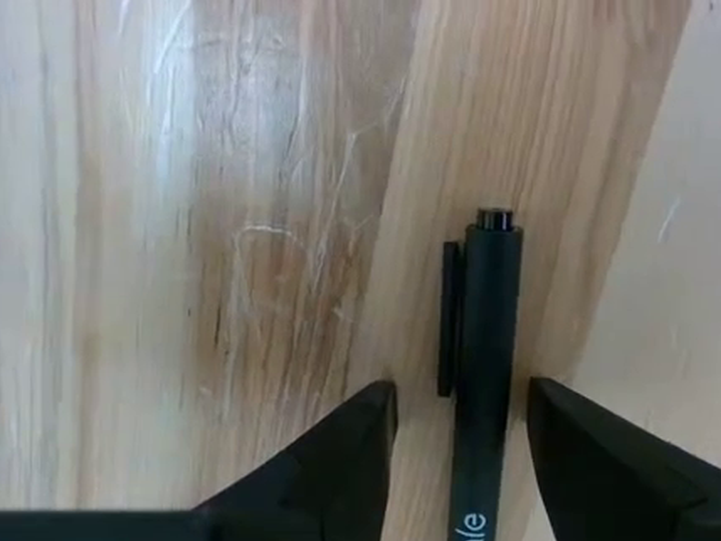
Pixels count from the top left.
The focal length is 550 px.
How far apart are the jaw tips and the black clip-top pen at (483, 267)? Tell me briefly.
Right now, the black clip-top pen at (483, 267) is 3.1 cm from the gripper tips.
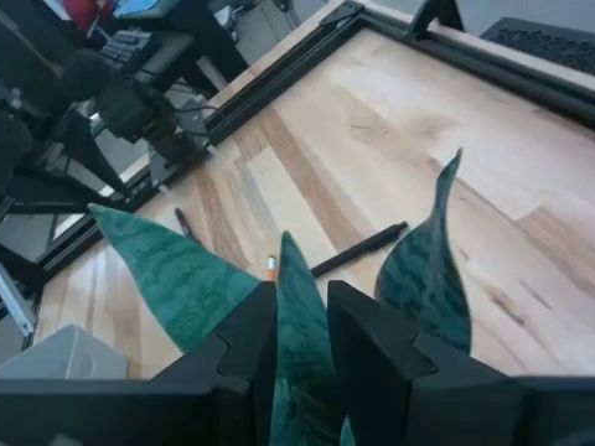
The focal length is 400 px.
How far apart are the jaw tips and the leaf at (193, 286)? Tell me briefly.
Right now, the leaf at (193, 286) is 7.1 cm from the gripper tips.
